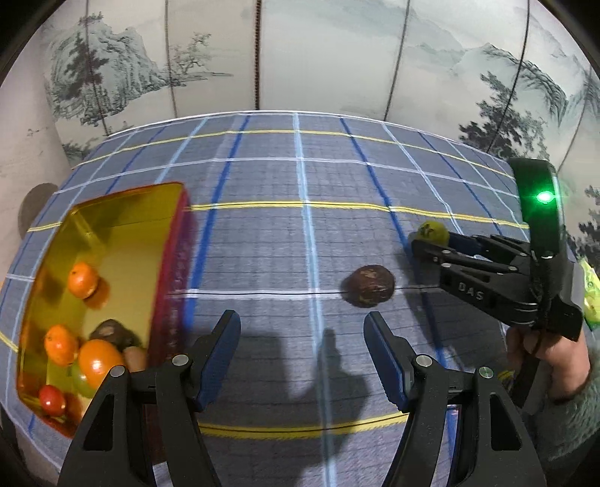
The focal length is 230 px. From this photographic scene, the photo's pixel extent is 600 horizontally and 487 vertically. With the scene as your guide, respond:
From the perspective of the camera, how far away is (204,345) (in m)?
0.08

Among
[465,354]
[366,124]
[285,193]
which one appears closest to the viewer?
[465,354]

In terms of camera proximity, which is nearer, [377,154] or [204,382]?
[204,382]

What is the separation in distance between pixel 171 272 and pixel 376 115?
0.91 metres

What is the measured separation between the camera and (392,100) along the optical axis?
0.69m

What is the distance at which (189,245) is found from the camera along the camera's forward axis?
19.9cm

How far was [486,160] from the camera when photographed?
18.17 inches

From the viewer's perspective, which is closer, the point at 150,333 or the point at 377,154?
the point at 150,333

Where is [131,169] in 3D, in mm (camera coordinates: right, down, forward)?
(-294, -145, 300)

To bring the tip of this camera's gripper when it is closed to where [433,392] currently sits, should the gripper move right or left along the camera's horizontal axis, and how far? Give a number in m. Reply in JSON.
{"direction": "right", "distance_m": 0.043}

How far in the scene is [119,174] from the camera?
0.964 ft

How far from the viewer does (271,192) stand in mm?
265

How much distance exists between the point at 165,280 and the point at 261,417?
11.5cm

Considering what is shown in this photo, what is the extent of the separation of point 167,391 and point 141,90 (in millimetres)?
1298

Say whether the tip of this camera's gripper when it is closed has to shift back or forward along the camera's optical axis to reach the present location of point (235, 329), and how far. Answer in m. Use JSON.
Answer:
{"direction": "back", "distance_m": 0.028}

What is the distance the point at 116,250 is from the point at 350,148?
0.38 metres

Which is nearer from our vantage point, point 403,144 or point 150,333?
point 150,333

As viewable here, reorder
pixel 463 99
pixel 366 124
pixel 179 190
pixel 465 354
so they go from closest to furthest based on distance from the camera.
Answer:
pixel 465 354, pixel 179 190, pixel 366 124, pixel 463 99

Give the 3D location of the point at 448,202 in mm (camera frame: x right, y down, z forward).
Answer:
(224, -76, 290)

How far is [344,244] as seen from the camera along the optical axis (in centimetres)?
22.3

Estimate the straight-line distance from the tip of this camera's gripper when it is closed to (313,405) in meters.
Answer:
0.07

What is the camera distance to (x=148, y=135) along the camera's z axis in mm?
392

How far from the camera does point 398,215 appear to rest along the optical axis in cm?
25.7

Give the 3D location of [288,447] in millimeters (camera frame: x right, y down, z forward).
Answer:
(-8, 130, 113)

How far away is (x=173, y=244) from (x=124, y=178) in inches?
10.21

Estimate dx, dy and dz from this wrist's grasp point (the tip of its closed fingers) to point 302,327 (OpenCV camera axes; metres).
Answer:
(0.002, 0.022, 0.040)

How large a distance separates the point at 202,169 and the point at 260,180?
3.75 inches
